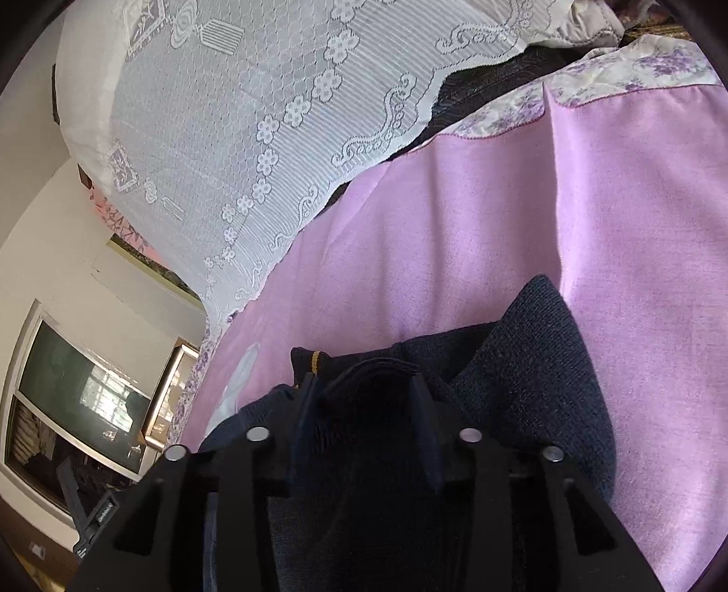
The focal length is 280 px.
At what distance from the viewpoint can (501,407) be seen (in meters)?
0.086

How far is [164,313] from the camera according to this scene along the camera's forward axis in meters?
1.284

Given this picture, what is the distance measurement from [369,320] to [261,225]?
40.3 centimetres

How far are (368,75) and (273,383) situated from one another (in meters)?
0.381

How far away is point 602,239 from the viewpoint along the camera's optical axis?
0.322 ft

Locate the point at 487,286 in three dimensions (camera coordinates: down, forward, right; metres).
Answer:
(-0.006, 0.148, 0.069)

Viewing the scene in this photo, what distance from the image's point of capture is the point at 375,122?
0.334 meters

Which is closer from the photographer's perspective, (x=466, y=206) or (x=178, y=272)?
(x=466, y=206)

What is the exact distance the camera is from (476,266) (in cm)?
15.9

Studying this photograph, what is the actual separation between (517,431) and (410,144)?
361 mm

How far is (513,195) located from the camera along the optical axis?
15.8 centimetres

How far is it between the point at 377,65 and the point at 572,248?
0.320m

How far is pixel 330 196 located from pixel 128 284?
1.449 meters

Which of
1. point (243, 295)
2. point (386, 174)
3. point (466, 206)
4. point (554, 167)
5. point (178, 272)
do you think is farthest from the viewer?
point (178, 272)

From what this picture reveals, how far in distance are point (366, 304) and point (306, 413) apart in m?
0.130

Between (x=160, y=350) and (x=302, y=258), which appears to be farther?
(x=160, y=350)

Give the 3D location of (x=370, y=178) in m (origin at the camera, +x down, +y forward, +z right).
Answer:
(-0.139, 0.316, 0.008)

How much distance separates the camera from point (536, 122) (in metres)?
0.156

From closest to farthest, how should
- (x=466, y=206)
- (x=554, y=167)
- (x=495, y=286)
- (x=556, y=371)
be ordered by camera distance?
1. (x=556, y=371)
2. (x=554, y=167)
3. (x=495, y=286)
4. (x=466, y=206)

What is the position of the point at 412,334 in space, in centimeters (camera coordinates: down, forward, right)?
(2.3, 16.7, 2.9)

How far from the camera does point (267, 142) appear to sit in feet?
1.278

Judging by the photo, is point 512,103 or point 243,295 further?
point 243,295

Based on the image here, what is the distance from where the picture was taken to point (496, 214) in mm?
164
